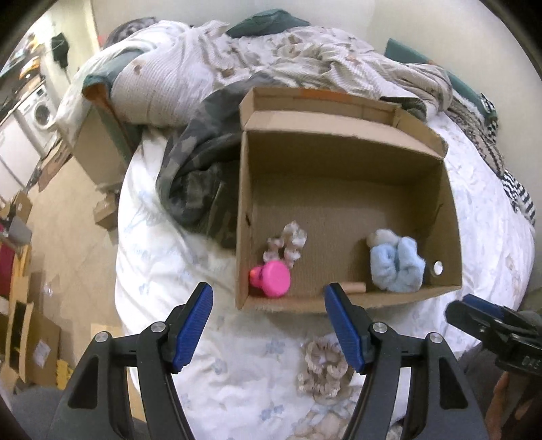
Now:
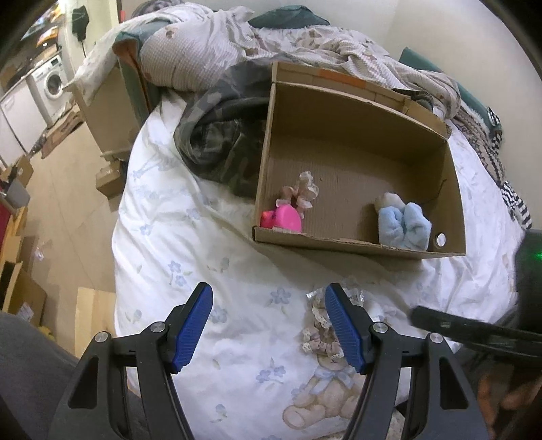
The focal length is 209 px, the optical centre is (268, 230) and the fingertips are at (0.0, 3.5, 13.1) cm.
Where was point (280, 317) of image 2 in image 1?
[276, 365]
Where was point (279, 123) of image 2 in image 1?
[258, 166]
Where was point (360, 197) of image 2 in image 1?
[350, 236]
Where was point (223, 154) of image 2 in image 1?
[205, 207]
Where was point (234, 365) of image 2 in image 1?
[239, 407]
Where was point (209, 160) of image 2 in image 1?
[192, 217]
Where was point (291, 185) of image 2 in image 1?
[277, 236]
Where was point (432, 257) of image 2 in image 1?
[426, 297]
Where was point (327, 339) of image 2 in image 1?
[320, 380]
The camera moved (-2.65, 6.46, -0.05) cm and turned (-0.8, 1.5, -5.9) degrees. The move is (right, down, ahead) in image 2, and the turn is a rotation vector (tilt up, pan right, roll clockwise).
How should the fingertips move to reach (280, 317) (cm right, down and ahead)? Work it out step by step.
Match in image 1: (276, 365)
Lens distortion: too large to triangulate
Depth by eye ≈ 22.0 cm
Right of the camera ≈ 1.4 cm
Down from the camera ≈ 9.8 cm
Offset = (right, down, depth) - fingertips = (1.4, 9.8, 22.0) - (0.0, 3.5, 13.1) = (1.4, 6.3, 8.9) cm
Between the fingers? no
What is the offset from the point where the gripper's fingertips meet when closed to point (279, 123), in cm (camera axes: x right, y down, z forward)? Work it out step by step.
Match in image 1: (258, 166)
Lens distortion: too large to triangulate
Depth by eye ≈ 28.0 cm
Right of the camera ≈ 1.5 cm
Down from the camera ≈ -15.9 cm
Offset = (right, down, depth) - fingertips = (1.5, -15.9, 28.0) - (0.0, 3.5, 13.1) = (1.5, -19.4, 14.9) cm
Between the fingers? no
